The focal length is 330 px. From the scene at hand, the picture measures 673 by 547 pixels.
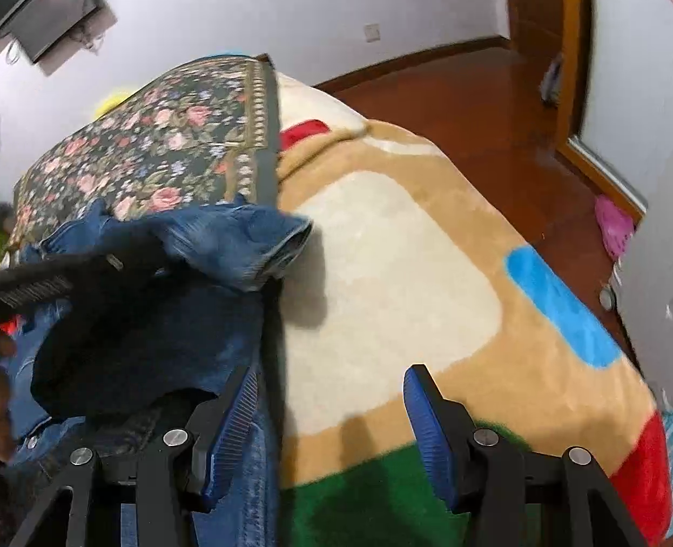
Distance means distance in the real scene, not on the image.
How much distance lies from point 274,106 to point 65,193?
19.50 inches

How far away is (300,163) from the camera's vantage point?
1.061 ft

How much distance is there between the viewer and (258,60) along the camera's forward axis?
70.3 centimetres

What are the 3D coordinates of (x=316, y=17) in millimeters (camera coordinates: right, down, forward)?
(-78, -1163, 1182)

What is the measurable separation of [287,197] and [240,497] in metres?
0.245

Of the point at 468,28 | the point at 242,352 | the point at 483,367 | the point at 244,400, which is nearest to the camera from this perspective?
the point at 244,400

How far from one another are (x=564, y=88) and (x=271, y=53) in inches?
47.15

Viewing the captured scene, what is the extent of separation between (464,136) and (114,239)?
3.937 feet

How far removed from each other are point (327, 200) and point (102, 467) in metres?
0.241

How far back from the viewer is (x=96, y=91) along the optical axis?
1026mm

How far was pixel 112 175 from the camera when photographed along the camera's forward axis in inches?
16.56

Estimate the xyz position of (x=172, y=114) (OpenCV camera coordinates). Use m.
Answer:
(-0.298, -0.296, 0.509)

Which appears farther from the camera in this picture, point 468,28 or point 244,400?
point 468,28

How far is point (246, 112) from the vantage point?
1.676 feet

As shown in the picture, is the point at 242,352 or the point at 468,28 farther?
the point at 468,28

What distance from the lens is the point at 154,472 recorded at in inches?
2.27

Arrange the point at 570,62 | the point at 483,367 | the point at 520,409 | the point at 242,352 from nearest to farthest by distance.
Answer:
the point at 520,409 < the point at 483,367 < the point at 242,352 < the point at 570,62

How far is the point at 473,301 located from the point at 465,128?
1151 millimetres

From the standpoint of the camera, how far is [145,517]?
4.5 centimetres

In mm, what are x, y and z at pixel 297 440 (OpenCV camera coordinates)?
(-21, 92, 167)

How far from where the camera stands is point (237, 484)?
0.133 metres

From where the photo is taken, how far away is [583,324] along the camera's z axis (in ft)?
0.531

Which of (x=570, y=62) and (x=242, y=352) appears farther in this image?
(x=570, y=62)
